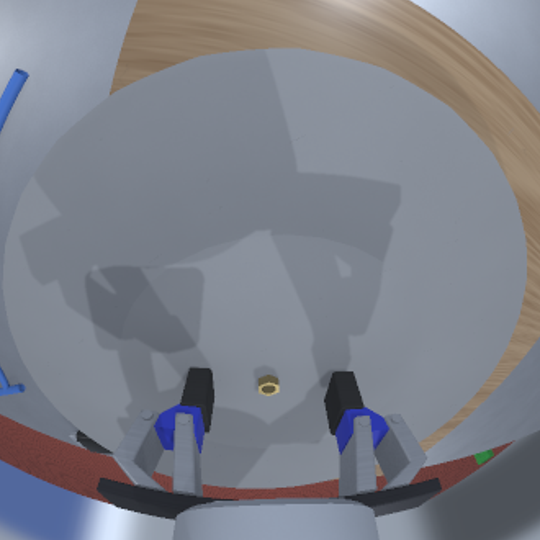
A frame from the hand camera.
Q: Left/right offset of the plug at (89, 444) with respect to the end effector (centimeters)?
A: left by 13.7 centimeters
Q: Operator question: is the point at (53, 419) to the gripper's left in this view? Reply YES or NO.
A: YES
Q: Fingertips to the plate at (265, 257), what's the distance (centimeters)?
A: 6.7 centimeters
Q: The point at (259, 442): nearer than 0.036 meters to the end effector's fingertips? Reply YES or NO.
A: NO
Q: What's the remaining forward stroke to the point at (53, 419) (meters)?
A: 0.006 meters
